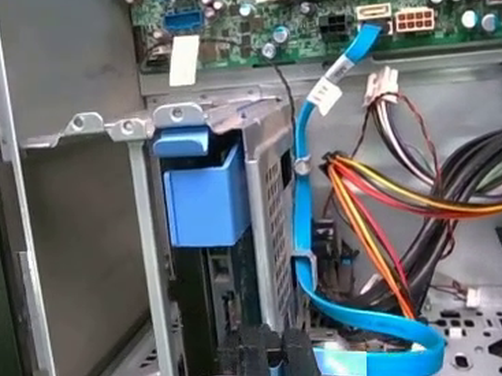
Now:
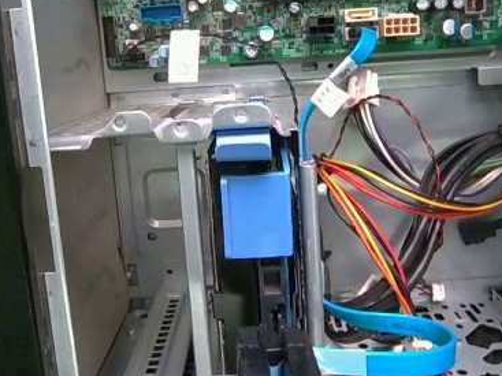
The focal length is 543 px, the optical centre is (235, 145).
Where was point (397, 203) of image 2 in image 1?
[394, 202]
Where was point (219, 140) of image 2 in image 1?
[162, 137]
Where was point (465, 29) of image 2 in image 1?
[487, 20]
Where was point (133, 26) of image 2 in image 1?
[157, 34]
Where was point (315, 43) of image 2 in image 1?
[330, 41]
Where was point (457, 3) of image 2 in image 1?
out of view
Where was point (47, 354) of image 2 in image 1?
[22, 322]
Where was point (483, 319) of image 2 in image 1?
out of view
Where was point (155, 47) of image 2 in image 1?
hidden
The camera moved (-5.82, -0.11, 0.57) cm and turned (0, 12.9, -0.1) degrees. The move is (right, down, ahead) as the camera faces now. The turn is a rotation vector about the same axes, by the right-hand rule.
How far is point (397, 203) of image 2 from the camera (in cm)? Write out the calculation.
In image 1: (394, 202)
Lens distortion: small
With the camera's turn undone = (394, 202) rotated by (0, -12.9, 0.1) degrees = (267, 200)
Parallax in x = 267 - 397 = -130 px
Pixels from centre = 267 - 235 = 32 px
Depth = (focal length * move right - pixels from centre * move ahead) / parallax = (543 * (-5.82) - 32 * 0.57) / (-130) = (-3160.26 - 18.24) / (-130) = -3178.5 / (-130) = 24.4 cm
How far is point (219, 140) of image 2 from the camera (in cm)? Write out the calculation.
In image 1: (162, 137)
Lens distortion: small
With the camera's turn undone = (162, 137) rotated by (0, -12.9, 0.1) degrees = (31, 136)
Parallax in x = 31 - 219 = -188 px
Pixels from centre = 31 - 235 = -204 px
Depth = (focal length * move right - pixels from centre * move ahead) / parallax = (543 * (-5.82) - (-204) * 0.57) / (-188) = (-3160.26 - (-116.28)) / (-188) = -3043.98 / (-188) = 16.2 cm
